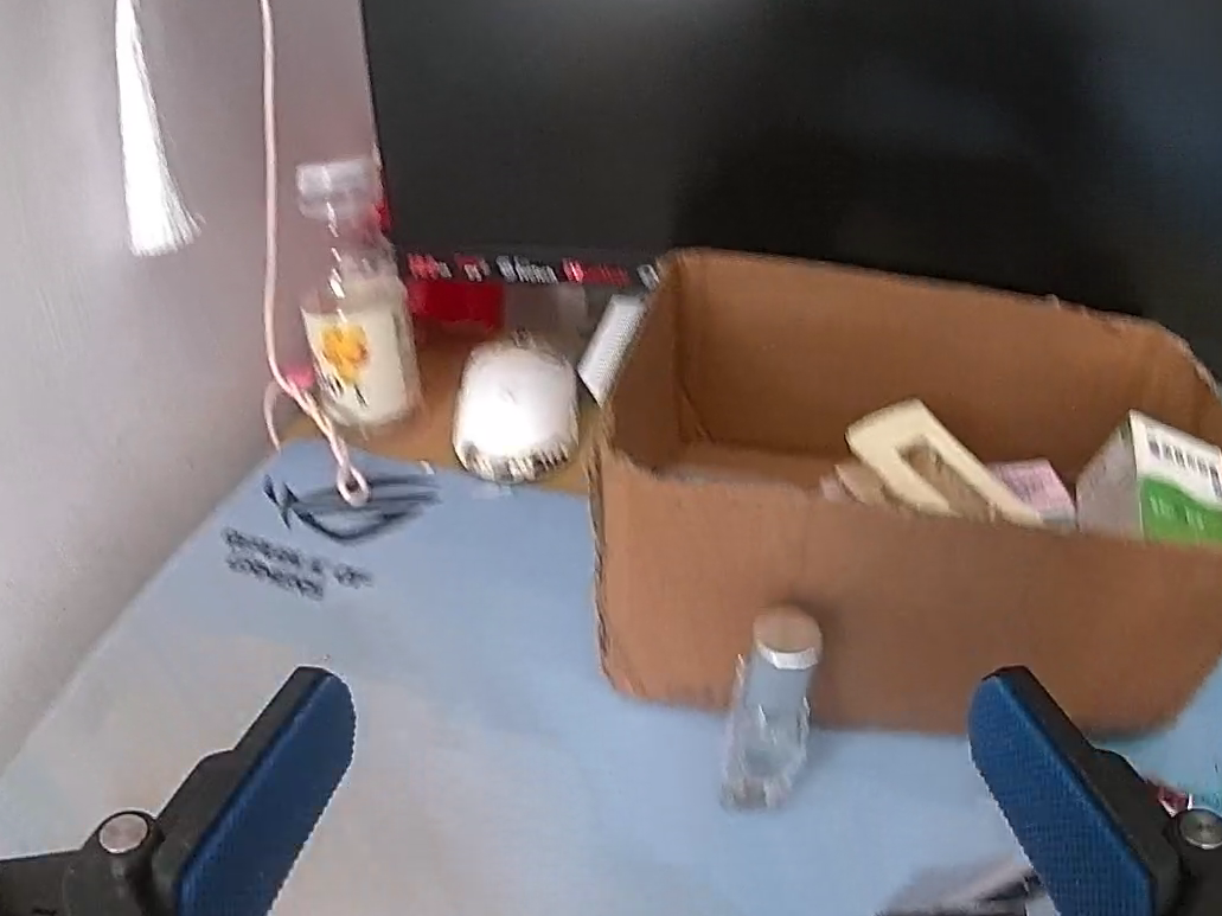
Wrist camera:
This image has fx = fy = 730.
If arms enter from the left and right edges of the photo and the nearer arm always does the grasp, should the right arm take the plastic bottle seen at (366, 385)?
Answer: No
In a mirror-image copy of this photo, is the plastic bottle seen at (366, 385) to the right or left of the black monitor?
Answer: Right
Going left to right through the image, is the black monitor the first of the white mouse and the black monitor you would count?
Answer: No
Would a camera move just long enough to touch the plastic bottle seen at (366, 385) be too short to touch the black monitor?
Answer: No
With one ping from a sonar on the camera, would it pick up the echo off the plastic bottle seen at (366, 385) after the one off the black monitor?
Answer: Yes
